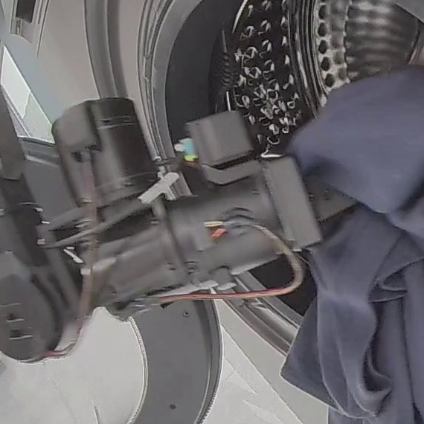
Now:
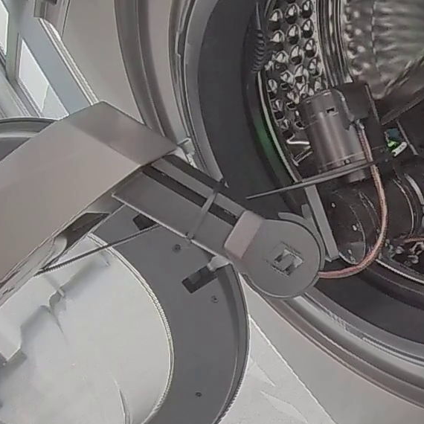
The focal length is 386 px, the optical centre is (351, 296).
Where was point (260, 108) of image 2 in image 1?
hidden
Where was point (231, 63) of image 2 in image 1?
[198, 86]
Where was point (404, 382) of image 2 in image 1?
hidden
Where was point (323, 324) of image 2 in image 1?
[293, 337]
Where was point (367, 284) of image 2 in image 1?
hidden
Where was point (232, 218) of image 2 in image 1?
moved
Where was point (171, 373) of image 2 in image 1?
[145, 386]
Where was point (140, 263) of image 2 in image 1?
hidden
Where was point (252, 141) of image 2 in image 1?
hidden
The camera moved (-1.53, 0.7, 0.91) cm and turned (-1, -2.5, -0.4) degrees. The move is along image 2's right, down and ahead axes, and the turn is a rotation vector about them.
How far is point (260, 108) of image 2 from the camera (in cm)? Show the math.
In image 1: hidden, so can't triangulate
Estimated depth ≈ 31.2 cm
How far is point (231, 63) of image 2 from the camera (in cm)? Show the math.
In image 1: (198, 86)
Lens distortion: too large to triangulate
Estimated depth ≈ 24.9 cm
